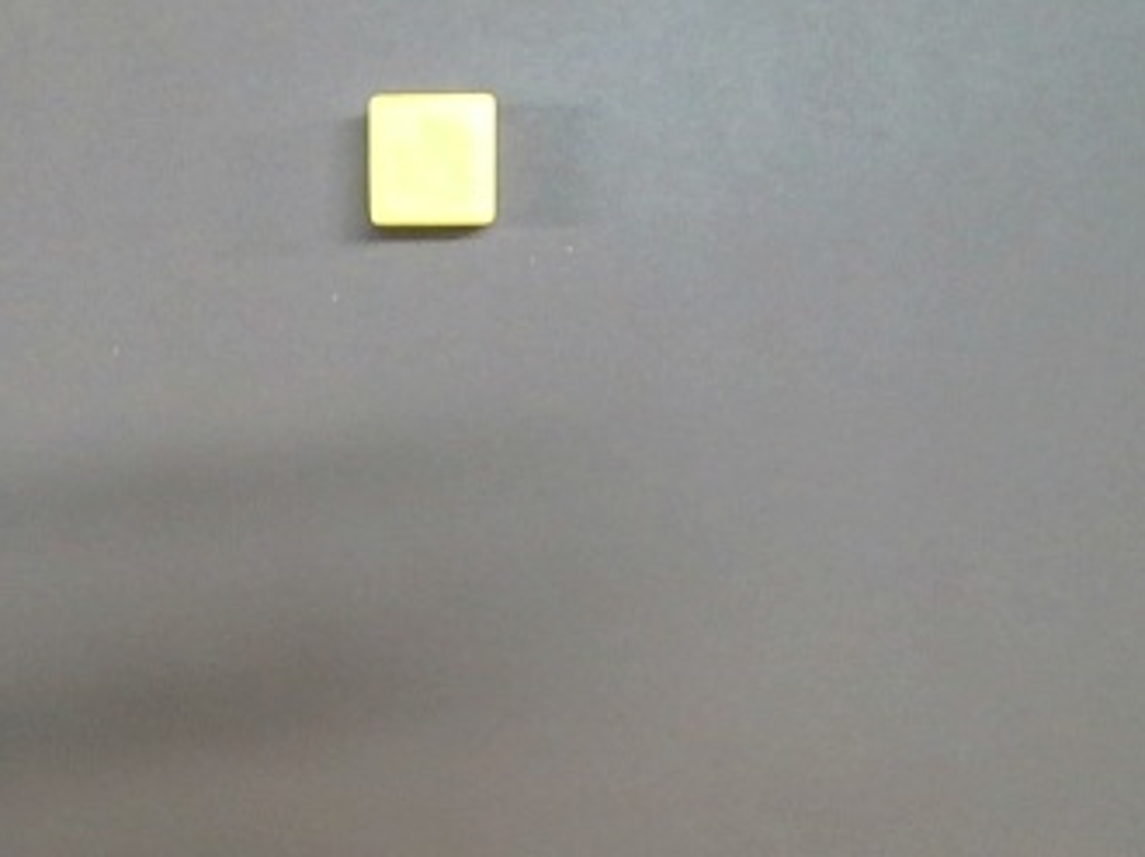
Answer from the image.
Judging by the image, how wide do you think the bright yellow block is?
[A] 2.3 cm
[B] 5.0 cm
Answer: B
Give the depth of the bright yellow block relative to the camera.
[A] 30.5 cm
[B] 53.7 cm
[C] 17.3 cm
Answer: B
